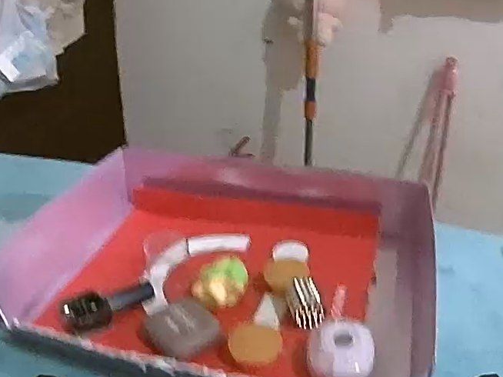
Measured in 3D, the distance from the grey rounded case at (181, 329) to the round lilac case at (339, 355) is 112 millimeters.
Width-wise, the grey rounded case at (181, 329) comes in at 49 millimeters.
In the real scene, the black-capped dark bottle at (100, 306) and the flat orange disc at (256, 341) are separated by 123 millimeters, point to point.
